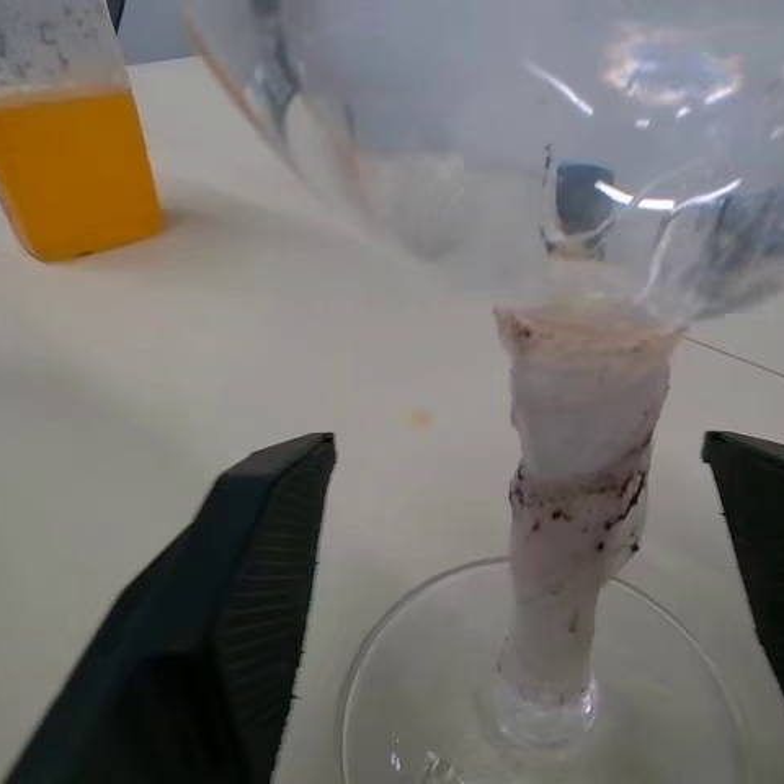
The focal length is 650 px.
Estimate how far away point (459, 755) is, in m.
0.108
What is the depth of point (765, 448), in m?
0.089
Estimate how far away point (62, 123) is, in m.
0.248
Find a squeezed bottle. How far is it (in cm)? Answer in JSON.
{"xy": [33, 69], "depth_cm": 23.4}
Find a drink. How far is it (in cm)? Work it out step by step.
Pixel: (62, 151)
Edge pixels: (45, 91), (85, 252)
Size in pixels = √((85 - 45)² + (252 - 91)²) = 166 px
Actual size ≈ 6.2 cm
Depth = focal length × actual size / size in pixels = 650 × 6.2 / 166 = 24.3 cm
